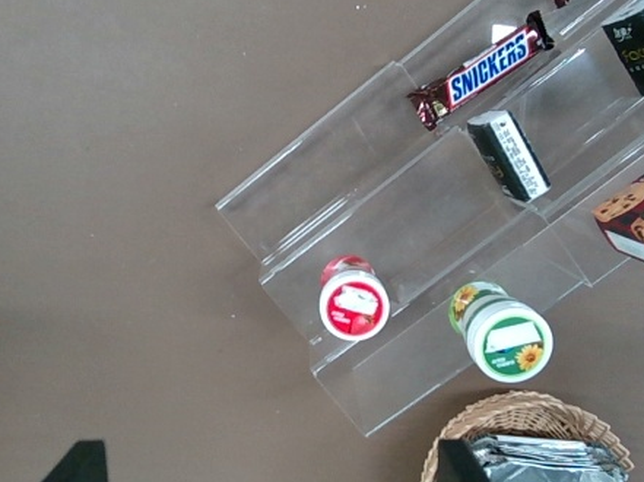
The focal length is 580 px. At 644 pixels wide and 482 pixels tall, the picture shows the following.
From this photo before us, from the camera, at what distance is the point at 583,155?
58.6cm

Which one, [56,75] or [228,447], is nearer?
[56,75]

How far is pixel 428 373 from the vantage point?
21.44 inches

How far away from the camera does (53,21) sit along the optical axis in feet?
1.837

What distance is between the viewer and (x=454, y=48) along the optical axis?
1.867 ft

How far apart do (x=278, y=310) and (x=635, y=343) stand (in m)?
0.392

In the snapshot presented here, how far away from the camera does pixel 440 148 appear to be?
584 mm

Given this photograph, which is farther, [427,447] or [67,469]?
[427,447]

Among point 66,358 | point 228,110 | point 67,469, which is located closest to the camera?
point 67,469

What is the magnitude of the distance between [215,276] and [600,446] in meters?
0.431

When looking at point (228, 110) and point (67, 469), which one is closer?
point (67, 469)

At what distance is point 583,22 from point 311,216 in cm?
31.5

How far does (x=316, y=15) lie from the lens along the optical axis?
56.4 centimetres

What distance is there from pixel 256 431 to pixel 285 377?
0.072 metres

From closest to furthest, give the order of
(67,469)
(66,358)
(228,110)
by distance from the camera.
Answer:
(67,469) < (228,110) < (66,358)

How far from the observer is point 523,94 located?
570 millimetres

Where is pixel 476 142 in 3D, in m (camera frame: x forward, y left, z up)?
(0.476, -0.126, 0.081)

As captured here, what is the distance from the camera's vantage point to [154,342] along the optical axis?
24.64 inches

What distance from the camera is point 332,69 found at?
0.575m

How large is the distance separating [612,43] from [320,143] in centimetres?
26.8

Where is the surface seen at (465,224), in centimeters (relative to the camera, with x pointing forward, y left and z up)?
(60.7, -14.9, 1.8)

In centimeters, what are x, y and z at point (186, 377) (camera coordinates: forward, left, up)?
(63.4, 14.9, -15.0)

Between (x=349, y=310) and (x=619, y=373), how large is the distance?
0.403 m
